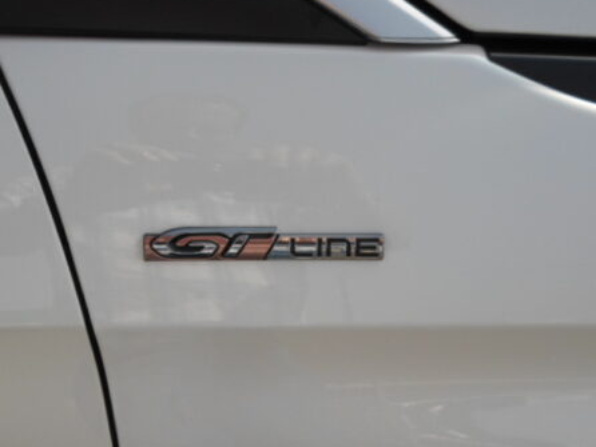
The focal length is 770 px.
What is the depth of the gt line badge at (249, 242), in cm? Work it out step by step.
Edges: (142, 243), (384, 243)
Real span ~ 14.8 cm
Span in pixels = 384 - 142 = 242 px
Depth = focal length * real span / span in pixels = 770 * 14.8 / 242 = 47.1 cm
